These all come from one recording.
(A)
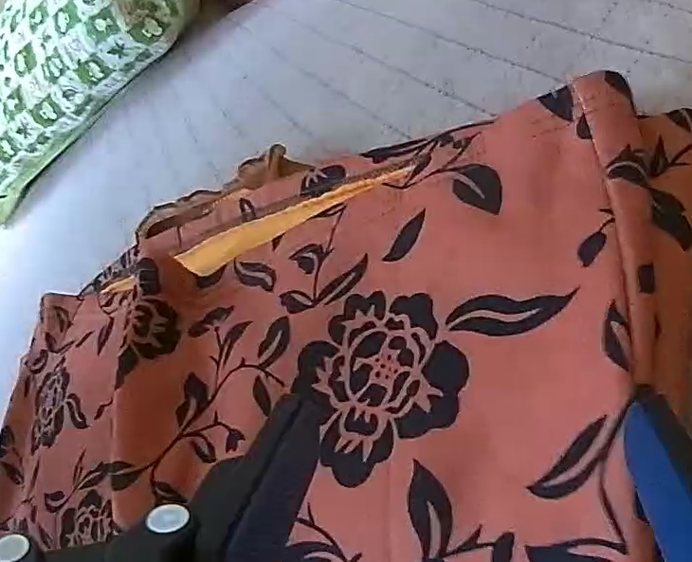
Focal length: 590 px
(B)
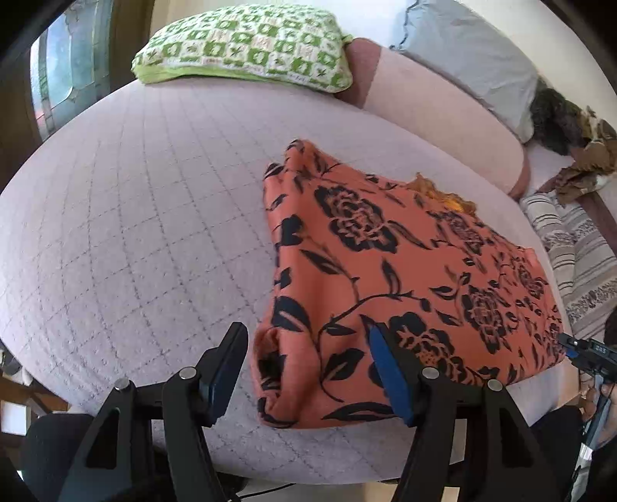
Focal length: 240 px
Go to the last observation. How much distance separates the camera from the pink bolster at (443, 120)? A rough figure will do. about 53 cm
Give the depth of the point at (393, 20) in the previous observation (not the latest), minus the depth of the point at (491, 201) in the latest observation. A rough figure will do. -7 cm
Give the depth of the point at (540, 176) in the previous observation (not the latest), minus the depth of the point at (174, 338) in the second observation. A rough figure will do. 6 cm
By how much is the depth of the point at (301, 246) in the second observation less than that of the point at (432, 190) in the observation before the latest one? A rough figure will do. 7 cm
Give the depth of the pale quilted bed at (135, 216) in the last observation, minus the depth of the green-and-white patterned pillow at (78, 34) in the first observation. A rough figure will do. -46 cm
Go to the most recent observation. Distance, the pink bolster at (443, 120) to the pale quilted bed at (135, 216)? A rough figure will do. about 78 cm
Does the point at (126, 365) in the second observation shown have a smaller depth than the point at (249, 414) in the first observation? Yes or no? yes
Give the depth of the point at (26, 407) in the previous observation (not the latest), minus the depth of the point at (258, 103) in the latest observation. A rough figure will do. 6 cm
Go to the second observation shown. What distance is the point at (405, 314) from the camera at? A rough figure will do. about 16 cm
